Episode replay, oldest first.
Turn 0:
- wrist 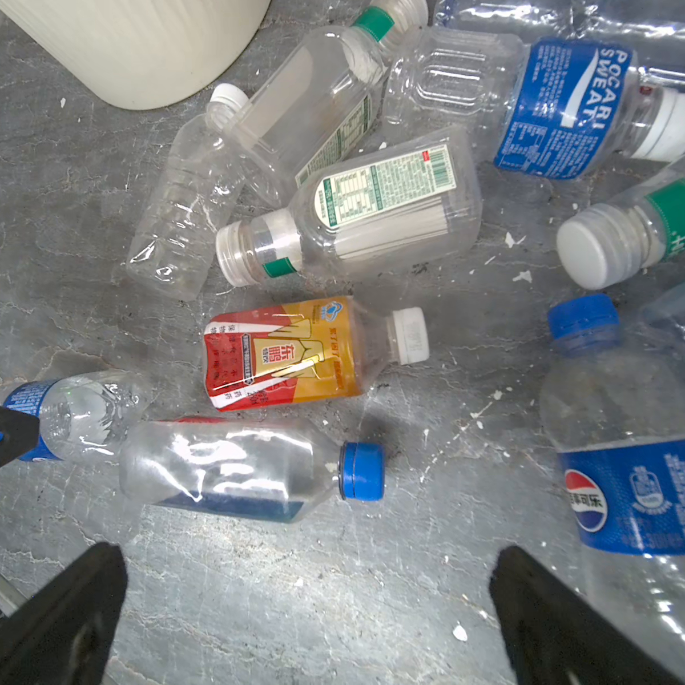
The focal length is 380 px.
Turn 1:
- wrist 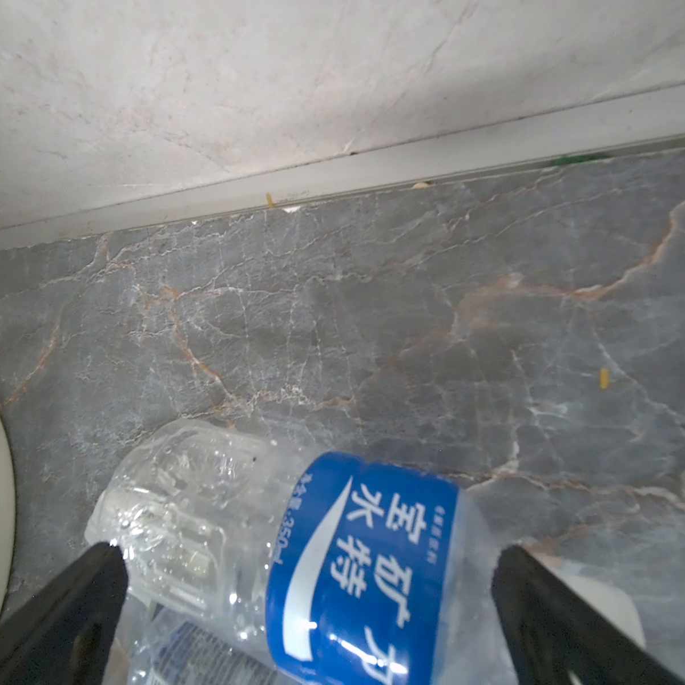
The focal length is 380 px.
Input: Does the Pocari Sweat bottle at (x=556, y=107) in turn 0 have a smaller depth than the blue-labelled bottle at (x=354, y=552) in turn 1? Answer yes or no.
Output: no
